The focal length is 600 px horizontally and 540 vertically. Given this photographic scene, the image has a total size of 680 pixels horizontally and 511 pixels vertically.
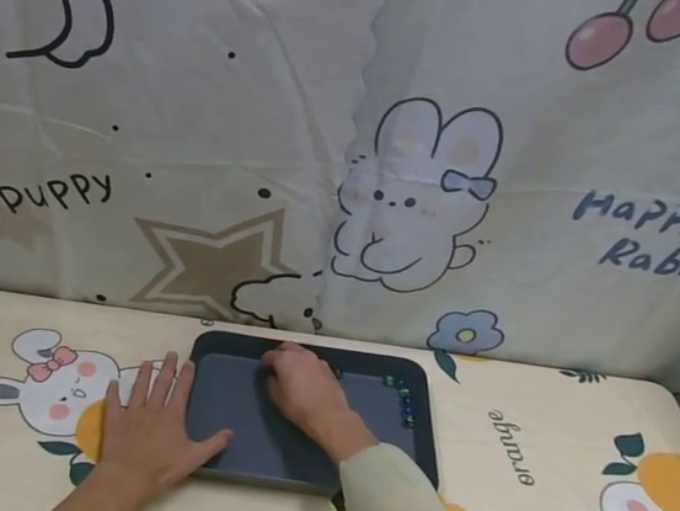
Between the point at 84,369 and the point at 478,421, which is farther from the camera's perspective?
the point at 478,421

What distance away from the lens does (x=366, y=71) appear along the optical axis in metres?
0.55

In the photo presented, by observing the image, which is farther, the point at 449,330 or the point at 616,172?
the point at 449,330

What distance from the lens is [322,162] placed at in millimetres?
601

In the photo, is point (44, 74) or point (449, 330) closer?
point (44, 74)

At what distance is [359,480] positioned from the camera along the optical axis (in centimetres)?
49.1

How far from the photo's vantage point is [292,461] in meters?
0.62

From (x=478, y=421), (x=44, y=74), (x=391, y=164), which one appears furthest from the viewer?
(x=478, y=421)

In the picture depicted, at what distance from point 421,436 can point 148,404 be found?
0.962 feet

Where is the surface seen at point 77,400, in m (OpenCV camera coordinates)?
(-0.284, 0.175, 0.616)

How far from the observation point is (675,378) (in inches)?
32.94

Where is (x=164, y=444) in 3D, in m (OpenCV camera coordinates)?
(-0.159, 0.192, 0.528)

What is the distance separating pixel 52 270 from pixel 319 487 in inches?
16.37

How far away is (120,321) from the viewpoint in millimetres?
720

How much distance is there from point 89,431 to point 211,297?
0.23 meters

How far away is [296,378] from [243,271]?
0.17 metres

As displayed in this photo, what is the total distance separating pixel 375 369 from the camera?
74.4 centimetres

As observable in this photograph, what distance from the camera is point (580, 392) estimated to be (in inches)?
31.35

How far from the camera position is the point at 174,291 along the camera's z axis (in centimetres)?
72.7

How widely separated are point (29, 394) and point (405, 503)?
1.362 feet

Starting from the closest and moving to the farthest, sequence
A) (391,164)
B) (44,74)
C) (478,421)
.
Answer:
(44,74)
(391,164)
(478,421)

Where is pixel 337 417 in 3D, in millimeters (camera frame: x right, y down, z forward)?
(-3, 167, 563)

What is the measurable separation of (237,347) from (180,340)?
0.249 feet
